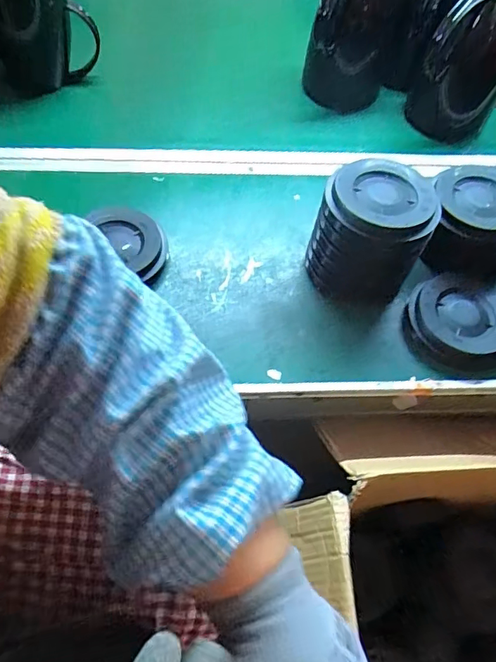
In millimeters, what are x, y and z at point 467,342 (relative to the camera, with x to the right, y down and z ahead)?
(247, 12, 550)

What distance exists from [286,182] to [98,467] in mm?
551

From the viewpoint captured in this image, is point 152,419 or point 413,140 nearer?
point 152,419

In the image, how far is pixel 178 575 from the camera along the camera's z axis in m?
0.22

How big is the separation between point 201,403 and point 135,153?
20.29 inches

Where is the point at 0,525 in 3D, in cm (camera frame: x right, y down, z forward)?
(-16.9, 13.2, 32.9)

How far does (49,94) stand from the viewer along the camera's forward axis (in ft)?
2.52

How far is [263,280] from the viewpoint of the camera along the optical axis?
0.59 metres

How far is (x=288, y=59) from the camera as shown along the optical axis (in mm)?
1150

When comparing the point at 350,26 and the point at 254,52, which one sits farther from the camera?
the point at 254,52

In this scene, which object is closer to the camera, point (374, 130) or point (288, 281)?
point (288, 281)

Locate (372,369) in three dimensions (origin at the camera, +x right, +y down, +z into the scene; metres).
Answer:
(0.137, 0.042, 0.535)

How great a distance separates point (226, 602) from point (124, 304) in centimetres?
15.7

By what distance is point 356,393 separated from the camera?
1.747 feet

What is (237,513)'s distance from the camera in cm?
23.0

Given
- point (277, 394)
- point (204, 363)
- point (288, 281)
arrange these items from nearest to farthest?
1. point (204, 363)
2. point (277, 394)
3. point (288, 281)

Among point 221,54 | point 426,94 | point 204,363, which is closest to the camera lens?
point 204,363

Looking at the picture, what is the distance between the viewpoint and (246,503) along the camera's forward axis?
0.24 meters

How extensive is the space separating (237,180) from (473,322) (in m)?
0.36

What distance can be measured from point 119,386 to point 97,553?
16.0cm

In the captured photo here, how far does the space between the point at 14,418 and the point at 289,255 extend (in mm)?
439

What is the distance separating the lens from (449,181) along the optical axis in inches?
23.42

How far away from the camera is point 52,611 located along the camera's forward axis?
1.047 feet
